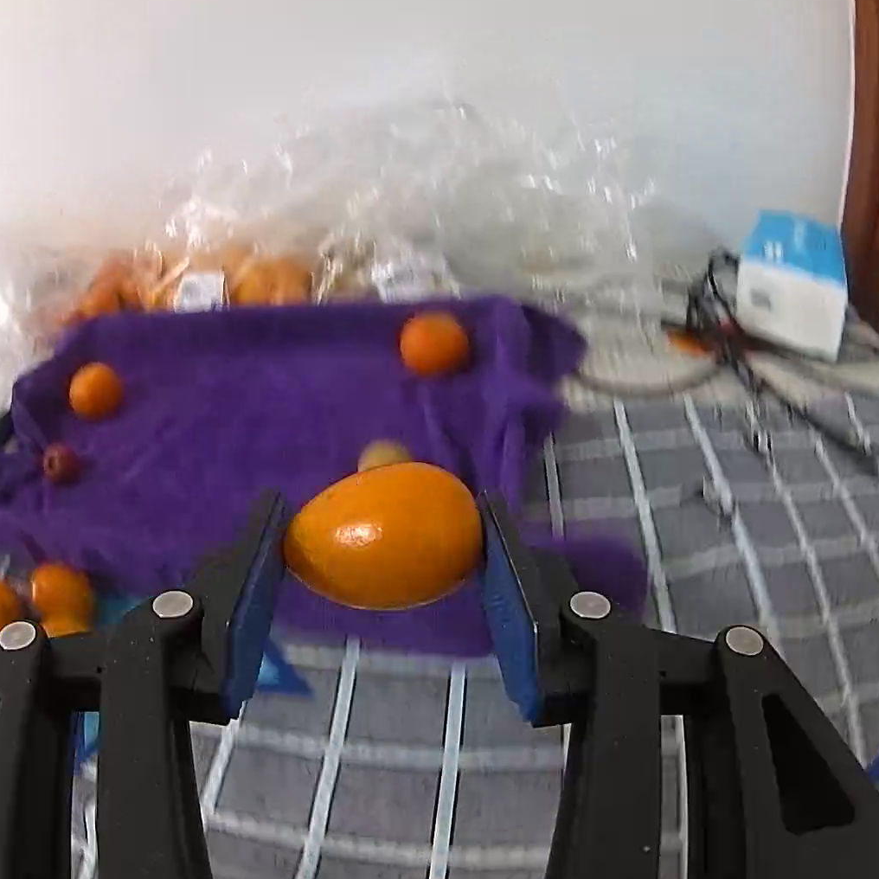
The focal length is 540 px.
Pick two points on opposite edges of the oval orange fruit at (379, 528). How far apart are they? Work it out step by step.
Physical span ≈ 2.8 cm
Edges: (368, 470), (396, 609)
Apparent span = √((396 - 368)² + (609 - 470)²) = 142 px
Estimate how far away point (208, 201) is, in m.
0.437
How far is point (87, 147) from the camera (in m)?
0.477
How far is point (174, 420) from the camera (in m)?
0.320
